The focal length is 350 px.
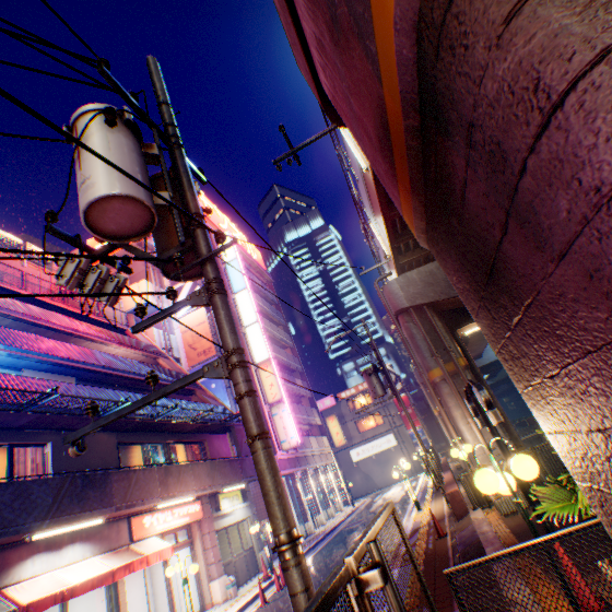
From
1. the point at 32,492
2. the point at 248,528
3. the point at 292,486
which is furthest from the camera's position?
the point at 292,486

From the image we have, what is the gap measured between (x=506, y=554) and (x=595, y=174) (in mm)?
4153

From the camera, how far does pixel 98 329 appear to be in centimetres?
2054

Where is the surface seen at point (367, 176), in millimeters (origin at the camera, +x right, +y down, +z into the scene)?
(1810, -3762, 10309)

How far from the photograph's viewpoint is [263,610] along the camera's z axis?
11517 millimetres

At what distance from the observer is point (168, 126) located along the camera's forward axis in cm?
539

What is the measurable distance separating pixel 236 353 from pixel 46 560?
1071cm

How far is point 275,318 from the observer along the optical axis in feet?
134

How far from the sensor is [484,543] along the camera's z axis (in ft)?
26.0

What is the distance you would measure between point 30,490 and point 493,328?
11.4 metres

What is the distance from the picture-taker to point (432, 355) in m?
14.2

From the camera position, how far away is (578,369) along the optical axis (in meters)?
1.92

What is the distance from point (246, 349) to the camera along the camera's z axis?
27.9 metres

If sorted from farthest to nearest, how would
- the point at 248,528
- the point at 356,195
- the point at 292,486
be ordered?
the point at 292,486, the point at 248,528, the point at 356,195

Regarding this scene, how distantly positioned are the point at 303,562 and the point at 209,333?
25648 millimetres

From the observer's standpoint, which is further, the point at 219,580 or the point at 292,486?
the point at 292,486

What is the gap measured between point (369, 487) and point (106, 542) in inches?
1516

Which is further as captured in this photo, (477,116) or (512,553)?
(512,553)

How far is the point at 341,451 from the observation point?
151ft

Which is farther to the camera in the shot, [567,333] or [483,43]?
[567,333]

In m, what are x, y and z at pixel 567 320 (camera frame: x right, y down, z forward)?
(1.36, 0.08, 1.79)

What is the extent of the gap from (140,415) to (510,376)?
13.9m

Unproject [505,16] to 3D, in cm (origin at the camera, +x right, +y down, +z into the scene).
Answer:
(80, -116, 143)
